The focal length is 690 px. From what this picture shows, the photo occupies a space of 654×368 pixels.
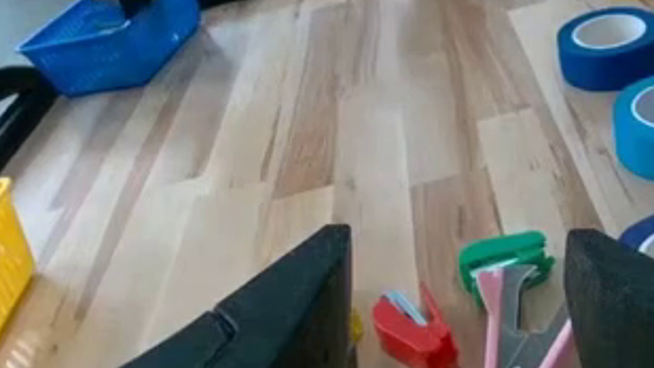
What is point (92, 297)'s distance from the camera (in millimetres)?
389

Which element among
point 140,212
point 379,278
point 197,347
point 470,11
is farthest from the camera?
point 470,11

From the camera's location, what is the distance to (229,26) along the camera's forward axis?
677mm

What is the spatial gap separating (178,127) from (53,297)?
168mm

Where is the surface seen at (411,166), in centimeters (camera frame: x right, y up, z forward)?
(4.9, 1.1, 39.2)

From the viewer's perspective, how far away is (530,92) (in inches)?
16.32

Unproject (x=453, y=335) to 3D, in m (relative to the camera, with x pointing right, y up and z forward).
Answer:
(0.053, -0.063, 0.285)

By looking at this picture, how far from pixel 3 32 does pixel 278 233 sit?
154.43 inches

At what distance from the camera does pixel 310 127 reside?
46.4 centimetres

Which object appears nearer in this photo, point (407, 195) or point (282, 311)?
point (282, 311)

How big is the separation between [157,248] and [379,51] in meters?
0.228

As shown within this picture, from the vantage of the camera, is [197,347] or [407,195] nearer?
[197,347]

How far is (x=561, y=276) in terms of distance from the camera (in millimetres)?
288

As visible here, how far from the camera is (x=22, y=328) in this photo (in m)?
0.387

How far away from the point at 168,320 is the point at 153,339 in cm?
1.2

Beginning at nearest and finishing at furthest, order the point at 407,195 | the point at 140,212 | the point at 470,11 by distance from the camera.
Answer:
the point at 407,195
the point at 140,212
the point at 470,11

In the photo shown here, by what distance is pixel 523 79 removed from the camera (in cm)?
42.8

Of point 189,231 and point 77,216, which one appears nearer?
point 189,231

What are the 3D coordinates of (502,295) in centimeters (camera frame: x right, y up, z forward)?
(7.1, -4.4, 27.1)

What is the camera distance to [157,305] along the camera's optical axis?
0.366m

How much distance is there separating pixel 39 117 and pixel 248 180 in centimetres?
28.4

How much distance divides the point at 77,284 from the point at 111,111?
22.5cm

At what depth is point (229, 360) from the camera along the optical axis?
6.7 cm
